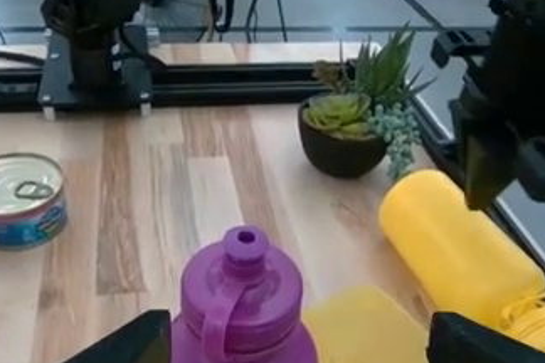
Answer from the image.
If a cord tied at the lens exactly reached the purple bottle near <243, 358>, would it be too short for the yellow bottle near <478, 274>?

yes

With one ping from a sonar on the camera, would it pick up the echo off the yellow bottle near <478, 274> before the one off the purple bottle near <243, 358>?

no

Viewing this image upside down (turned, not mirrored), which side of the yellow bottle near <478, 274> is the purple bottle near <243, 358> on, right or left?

right

